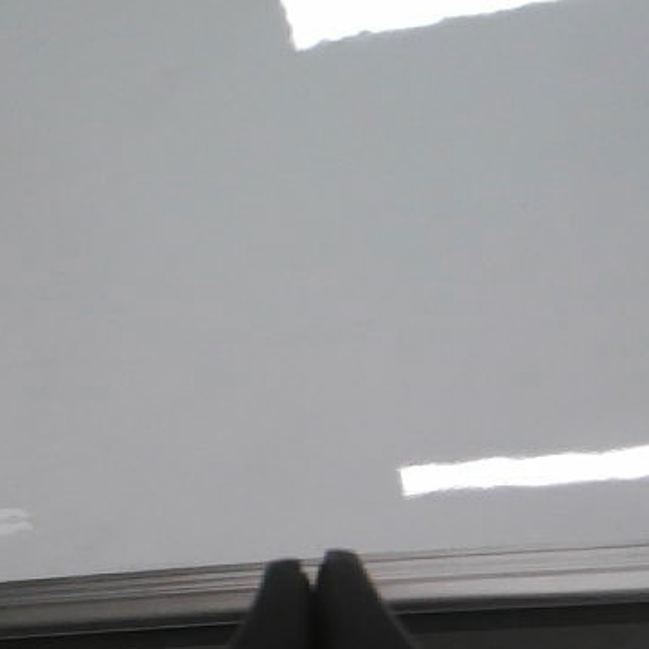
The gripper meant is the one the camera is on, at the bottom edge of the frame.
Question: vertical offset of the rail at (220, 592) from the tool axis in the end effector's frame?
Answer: It's 11.6 cm down in the gripper's frame.

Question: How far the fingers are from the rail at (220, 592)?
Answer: Around 21.6 cm to the rail at (220, 592).

